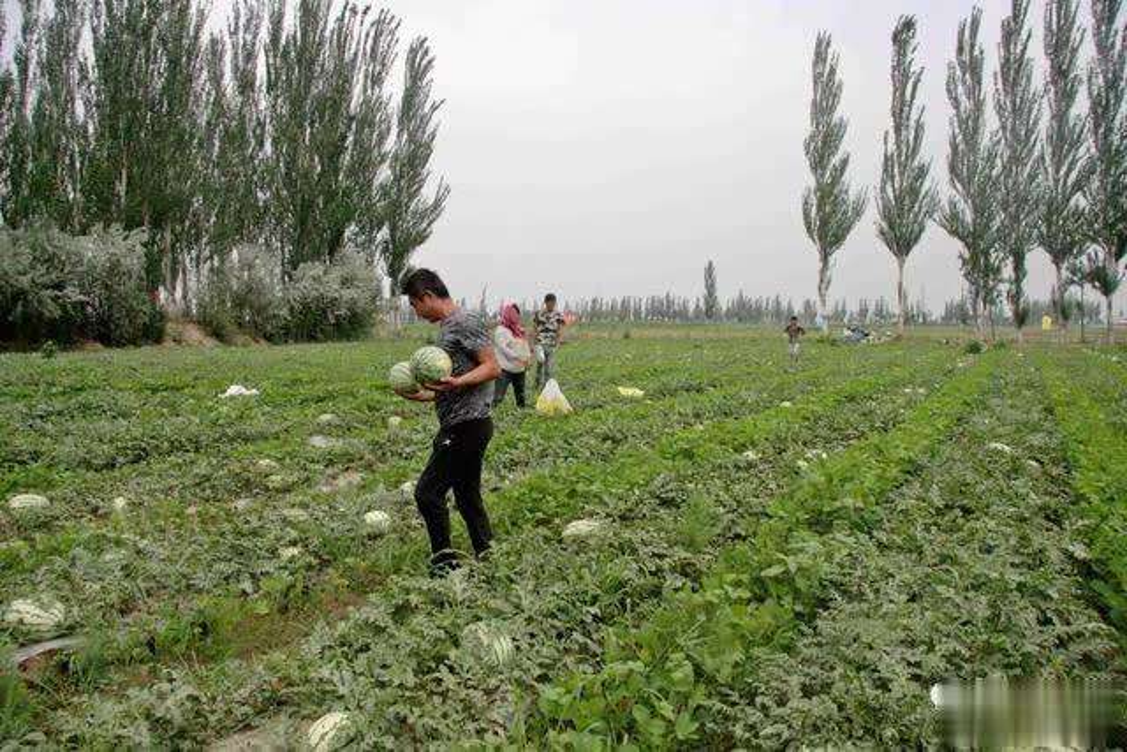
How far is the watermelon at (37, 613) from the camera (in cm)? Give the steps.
Opposite edges: (0, 615), (65, 620)
True size ≈ 33.2 cm
Size in pixels = sqrt((65 - 0)^2 + (620 - 615)^2) = 65 px
Focal length ≈ 680 px
Distance = focal length * true size / size in pixels = 680 * 33.2 / 65 = 347.3 cm
